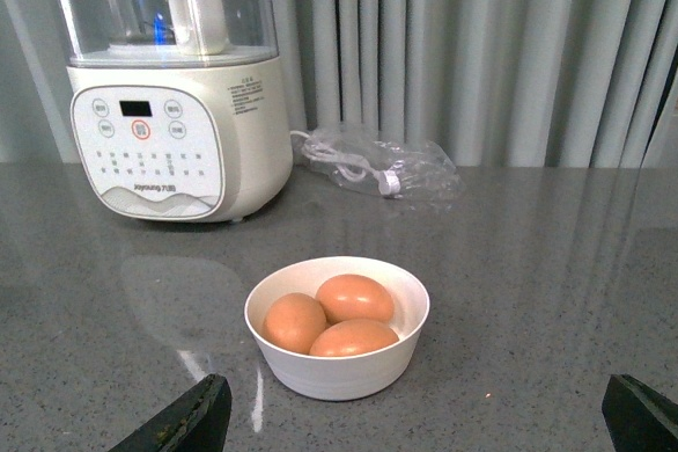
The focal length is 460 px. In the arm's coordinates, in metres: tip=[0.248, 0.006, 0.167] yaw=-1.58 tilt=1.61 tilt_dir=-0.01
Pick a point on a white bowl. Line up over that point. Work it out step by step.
White bowl: at (337, 371)
Where the gripper would land: below the picture
Offset right in the picture ≈ -0.030 m
Offset up in the picture ≈ 0.128 m
Picture right, in the arm's axes = (cos(yaw), sin(yaw)) = (cos(-1.58), sin(-1.58)) = (-0.009, -1.000)
Picture up, in the arm's axes = (-sin(yaw), cos(yaw)) = (1.000, -0.009)
Move = offset right × picture right + offset up × picture up = -0.030 × (-0.009, -1.000) + 0.128 × (1.000, -0.009) = (0.128, 0.029) m
Target = tip + move = (0.248, 0.006) + (0.128, 0.029) = (0.376, 0.035) m
Length of the move = √(0.128² + 0.029²) = 0.131 m
Lined up to begin with (within 0.02 m)? 0.131 ≥ 0.02, so no
